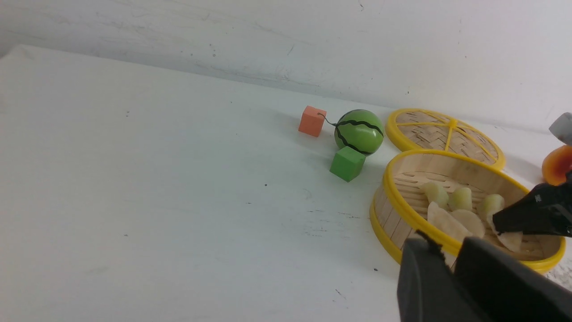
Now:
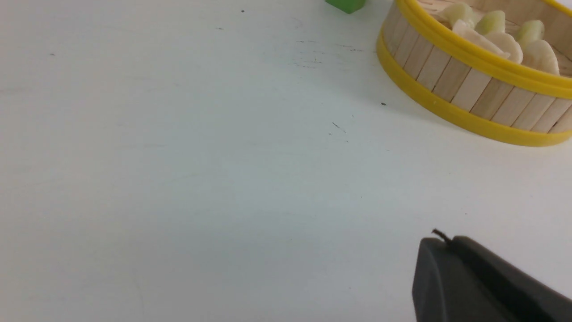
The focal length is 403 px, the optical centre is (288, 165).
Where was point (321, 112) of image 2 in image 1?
[327, 280]
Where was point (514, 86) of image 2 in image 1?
hidden
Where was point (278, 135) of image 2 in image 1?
[294, 303]
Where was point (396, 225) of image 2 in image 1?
out of view
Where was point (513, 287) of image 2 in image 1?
on the gripper
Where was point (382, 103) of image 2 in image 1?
[375, 269]
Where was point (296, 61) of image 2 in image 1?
[307, 231]
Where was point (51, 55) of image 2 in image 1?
[126, 236]
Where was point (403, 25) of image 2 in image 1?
[389, 206]
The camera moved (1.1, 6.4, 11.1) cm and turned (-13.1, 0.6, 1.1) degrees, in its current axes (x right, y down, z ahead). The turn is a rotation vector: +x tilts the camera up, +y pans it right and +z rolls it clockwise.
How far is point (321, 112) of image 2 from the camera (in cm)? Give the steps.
Same point in image 1: (327, 280)
Lens distortion: small
Without the rotation = (327, 280) rotated by (13.1, -0.6, -1.1) degrees = (323, 184)
Shift in y = 184 - 112 = 72 px
Pixels from centre = 184 - 165 = 19 px
Depth = (focal length · move down - pixels from centre · move ahead) / shift = (403 · 6.4 - 19 · 11.1) / 72 = (2579.2 - 210.9) / 72 = 2368.3 / 72 = 32.9 cm
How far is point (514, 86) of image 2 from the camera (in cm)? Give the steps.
Same point in image 1: hidden, so can't triangulate
Depth by eye ≈ 31.7 cm
